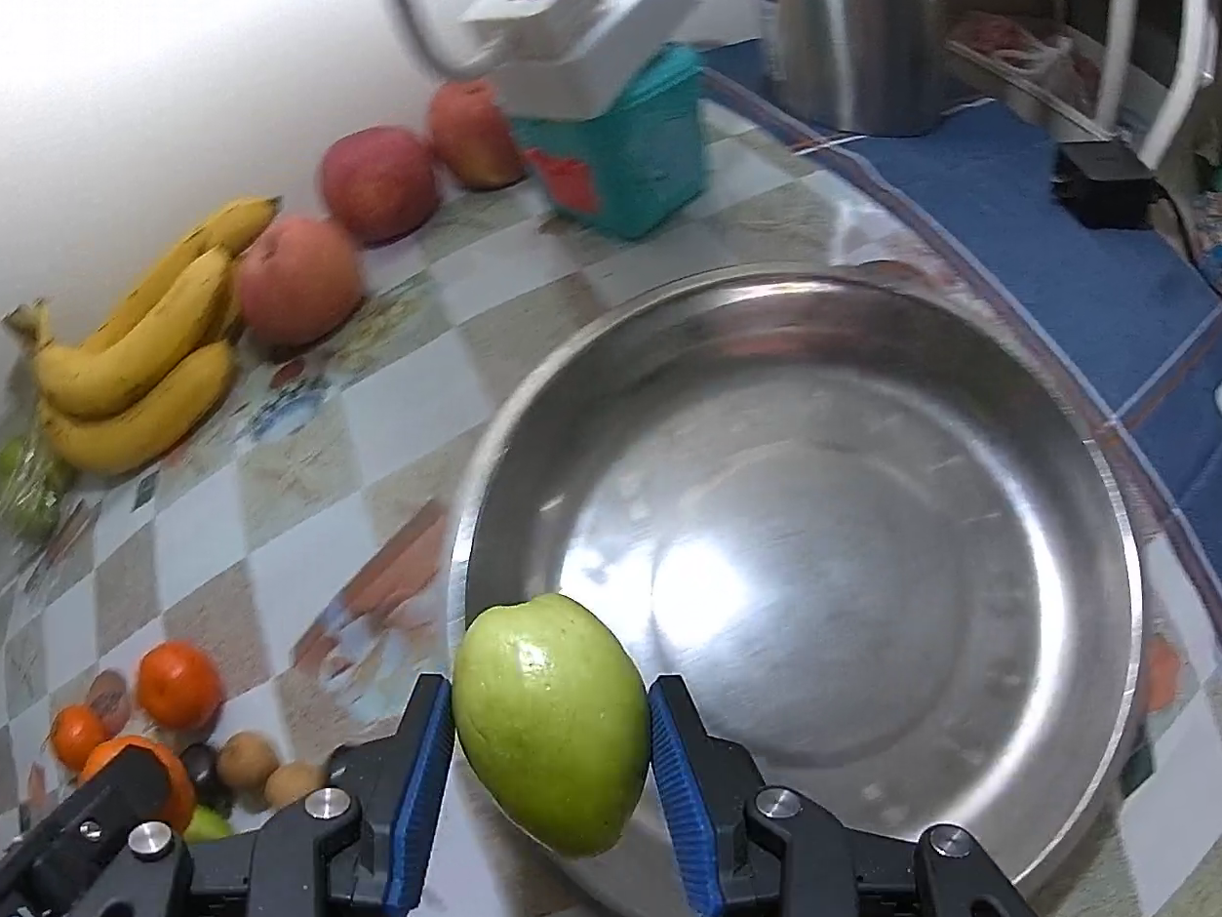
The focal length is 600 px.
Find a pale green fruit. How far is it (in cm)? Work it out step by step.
Position in the image: (549, 693)
Opposite edges: (464, 750), (646, 705)
Span in the image = sqrt((646 - 464)**2 + (750 - 705)**2) = 187 px
True span ~ 3.6 cm
Distance = focal length * true span / span in the image = 600 * 3.6 / 187 = 11.6 cm
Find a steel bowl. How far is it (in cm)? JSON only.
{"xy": [820, 503], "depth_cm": 19.5}
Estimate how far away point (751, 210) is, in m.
0.259
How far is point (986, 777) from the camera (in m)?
0.141
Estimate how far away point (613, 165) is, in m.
0.227
